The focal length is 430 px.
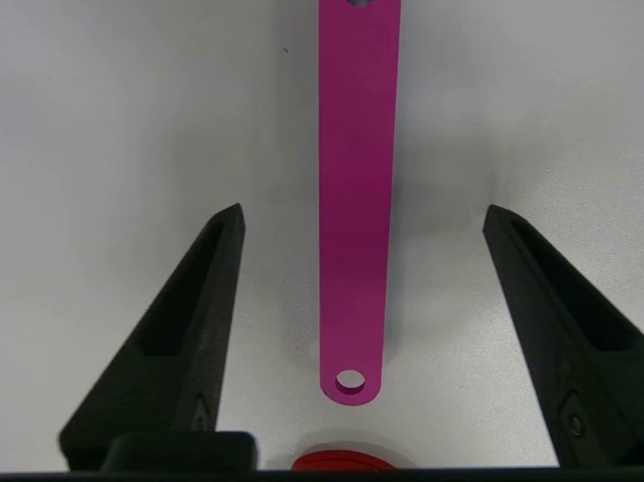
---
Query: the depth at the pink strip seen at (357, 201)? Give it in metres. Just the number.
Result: 0.113
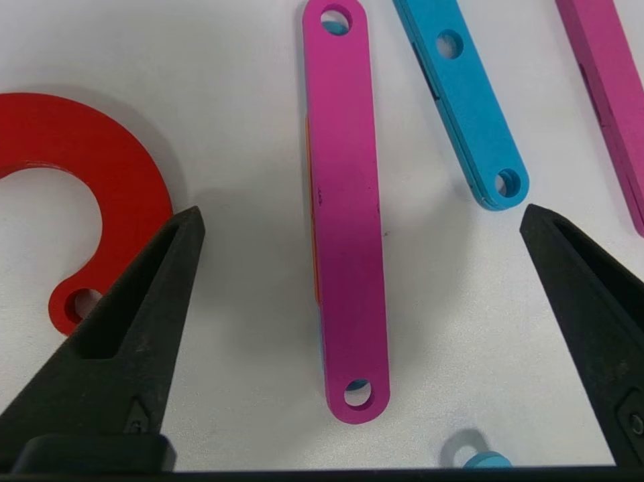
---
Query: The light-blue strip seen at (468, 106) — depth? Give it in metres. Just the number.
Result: 0.140
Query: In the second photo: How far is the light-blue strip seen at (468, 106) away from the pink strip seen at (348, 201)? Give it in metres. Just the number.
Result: 0.053
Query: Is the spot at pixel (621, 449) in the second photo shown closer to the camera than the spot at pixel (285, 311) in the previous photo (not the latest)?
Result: yep
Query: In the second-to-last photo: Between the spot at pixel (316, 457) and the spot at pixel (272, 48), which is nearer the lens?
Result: spot at pixel (272, 48)
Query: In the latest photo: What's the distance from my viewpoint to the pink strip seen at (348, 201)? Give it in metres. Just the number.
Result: 0.129
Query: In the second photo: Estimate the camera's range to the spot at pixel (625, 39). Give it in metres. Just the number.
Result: 0.155
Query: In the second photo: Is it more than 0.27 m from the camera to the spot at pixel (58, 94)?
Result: nope
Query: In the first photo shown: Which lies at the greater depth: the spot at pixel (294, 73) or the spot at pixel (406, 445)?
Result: spot at pixel (406, 445)
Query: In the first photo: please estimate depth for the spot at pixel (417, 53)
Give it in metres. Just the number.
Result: 0.118
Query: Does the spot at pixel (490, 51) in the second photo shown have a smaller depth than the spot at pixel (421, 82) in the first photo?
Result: nope
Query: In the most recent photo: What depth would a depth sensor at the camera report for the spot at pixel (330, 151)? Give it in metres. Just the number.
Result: 0.128
